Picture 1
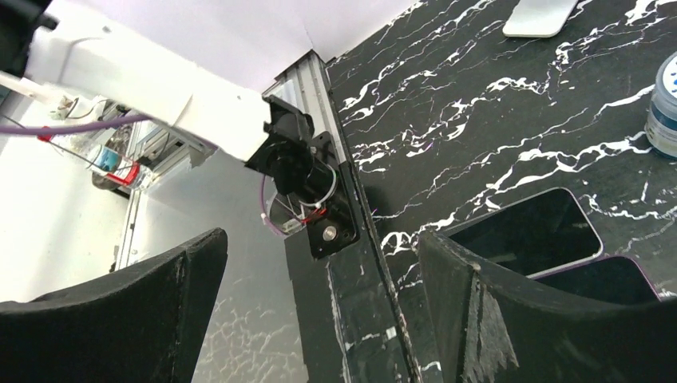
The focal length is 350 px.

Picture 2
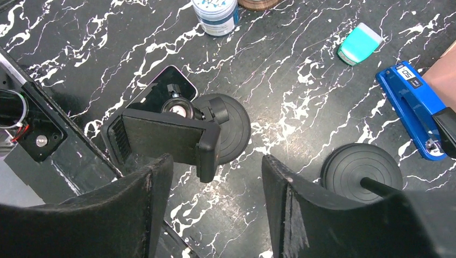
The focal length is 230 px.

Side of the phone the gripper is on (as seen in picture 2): right
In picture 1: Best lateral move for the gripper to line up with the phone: right.
